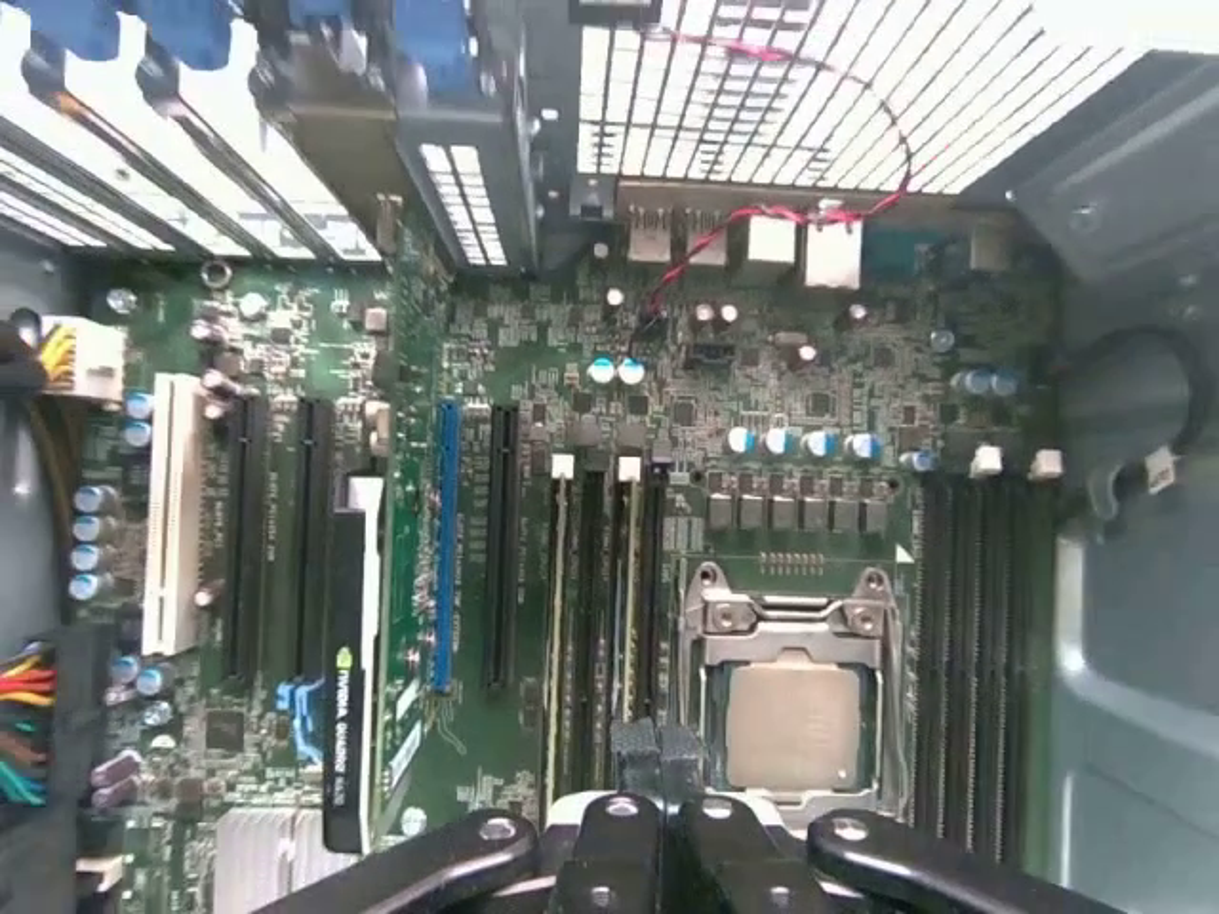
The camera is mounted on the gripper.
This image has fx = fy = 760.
the square processor socket located at (793,724) z distance from camera ... 24cm
the square processor socket located at (793,724) physical width ... 4cm
